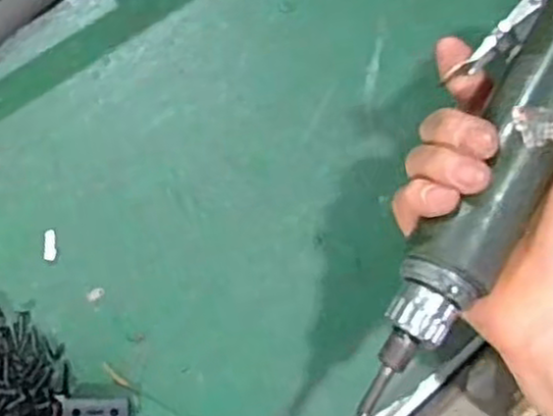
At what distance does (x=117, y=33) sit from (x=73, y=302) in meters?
0.166

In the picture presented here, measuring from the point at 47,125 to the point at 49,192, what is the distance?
0.042m

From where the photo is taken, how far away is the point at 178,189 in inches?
16.63

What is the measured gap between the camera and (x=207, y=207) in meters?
0.420

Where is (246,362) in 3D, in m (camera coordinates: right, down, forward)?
(-0.016, 0.082, 0.395)

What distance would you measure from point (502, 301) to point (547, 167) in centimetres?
6.1

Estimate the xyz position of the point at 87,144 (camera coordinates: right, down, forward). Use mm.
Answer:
(-110, -37, 430)

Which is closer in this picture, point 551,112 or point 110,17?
point 551,112

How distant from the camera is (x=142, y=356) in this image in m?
0.399

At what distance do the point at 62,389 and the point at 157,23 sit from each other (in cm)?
22.3

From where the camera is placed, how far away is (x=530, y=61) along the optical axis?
33.7cm

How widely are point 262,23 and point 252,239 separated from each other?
13.8 centimetres

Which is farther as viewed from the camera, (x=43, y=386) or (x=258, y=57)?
(x=258, y=57)

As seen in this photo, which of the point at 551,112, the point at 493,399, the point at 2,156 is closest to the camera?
the point at 551,112

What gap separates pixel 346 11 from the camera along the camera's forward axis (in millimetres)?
460

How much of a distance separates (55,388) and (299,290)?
140 millimetres

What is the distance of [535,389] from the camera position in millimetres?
336

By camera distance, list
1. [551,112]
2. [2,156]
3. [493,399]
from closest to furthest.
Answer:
[551,112] → [493,399] → [2,156]

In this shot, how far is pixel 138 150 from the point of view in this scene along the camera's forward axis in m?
0.429

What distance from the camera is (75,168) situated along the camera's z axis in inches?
16.78

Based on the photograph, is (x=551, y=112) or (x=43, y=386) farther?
(x=43, y=386)

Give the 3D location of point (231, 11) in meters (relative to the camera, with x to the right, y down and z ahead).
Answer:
(-0.028, -0.122, 0.458)

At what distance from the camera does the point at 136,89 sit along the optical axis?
0.441 meters
